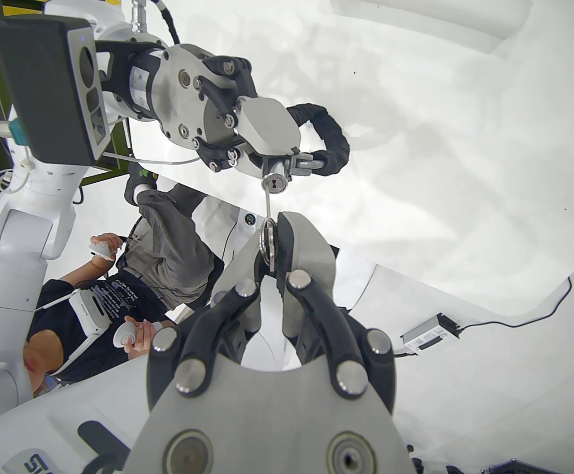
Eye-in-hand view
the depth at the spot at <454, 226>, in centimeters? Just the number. 35.3
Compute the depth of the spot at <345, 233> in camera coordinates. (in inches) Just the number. 17.4
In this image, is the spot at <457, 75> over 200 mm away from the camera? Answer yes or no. Yes
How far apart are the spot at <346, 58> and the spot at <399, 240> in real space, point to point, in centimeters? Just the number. 32.6
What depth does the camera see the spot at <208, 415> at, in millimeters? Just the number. 50
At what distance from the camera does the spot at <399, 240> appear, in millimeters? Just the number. 404
